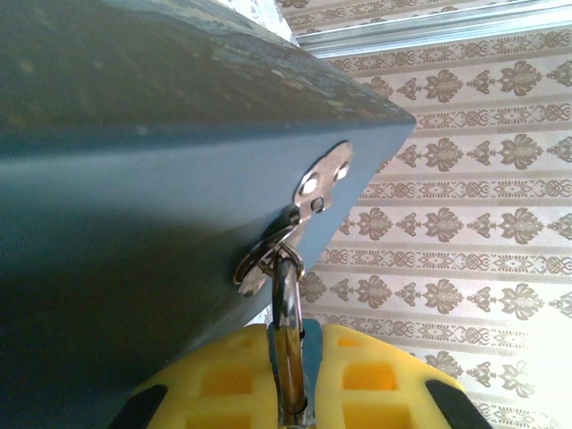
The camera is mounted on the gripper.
Out of the spot at pixel (461,406) and the spot at pixel (529,46), closest to the camera is the spot at pixel (461,406).
The depth of the spot at pixel (503,29) is 667 mm.
In camera coordinates, the spot at pixel (66,180) has a depth of 34 mm.
Between the spot at pixel (463,177) and the spot at pixel (28,321), the nearer to the camera turns out to be the spot at pixel (28,321).
Looking through the camera, the spot at pixel (538,249) is about 636 mm away.
The segment joining the spot at pixel (463,177) and the spot at pixel (529,46) has a length of 275 mm.
